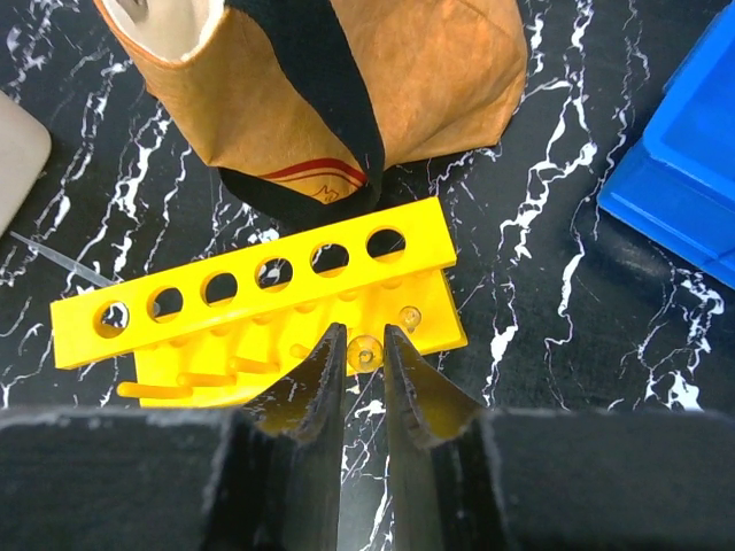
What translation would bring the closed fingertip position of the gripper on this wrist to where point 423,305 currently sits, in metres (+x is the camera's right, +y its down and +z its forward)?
(0.037, -0.002, 0.164)

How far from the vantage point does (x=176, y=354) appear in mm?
319

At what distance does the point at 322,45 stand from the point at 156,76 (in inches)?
2.35

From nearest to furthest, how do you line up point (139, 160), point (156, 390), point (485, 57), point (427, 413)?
point (427, 413) < point (156, 390) < point (485, 57) < point (139, 160)

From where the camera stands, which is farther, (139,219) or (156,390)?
(139,219)

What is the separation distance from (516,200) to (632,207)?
0.078 meters

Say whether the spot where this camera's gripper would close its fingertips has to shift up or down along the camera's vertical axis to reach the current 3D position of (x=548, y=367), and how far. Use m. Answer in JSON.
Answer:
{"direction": "down", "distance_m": 0.041}

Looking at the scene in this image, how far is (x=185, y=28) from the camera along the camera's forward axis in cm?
12.2

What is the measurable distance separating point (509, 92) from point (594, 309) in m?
0.172

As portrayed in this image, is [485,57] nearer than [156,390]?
No

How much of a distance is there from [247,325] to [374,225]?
0.429ft

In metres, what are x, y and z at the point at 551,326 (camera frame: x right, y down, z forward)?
(0.127, 0.033, 0.316)

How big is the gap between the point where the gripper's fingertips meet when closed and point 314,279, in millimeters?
102

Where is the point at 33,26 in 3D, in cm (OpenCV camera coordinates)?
(-32.3, -24.2, 42.5)

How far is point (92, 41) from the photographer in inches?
16.33

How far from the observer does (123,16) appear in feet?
0.379

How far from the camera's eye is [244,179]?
0.315 m

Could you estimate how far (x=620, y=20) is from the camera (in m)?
0.372

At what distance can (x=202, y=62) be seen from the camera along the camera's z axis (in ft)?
0.418

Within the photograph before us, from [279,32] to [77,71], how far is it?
0.382m

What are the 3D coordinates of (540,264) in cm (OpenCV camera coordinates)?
(12.3, -1.2, 32.7)

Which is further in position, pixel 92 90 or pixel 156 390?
pixel 92 90

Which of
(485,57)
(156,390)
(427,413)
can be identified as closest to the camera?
(427,413)

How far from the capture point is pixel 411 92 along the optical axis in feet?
0.878

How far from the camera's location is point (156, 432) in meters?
0.033

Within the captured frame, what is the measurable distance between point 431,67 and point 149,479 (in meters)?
0.286

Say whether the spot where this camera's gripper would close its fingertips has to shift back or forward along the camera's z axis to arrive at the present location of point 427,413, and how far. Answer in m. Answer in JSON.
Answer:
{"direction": "back", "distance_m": 0.072}
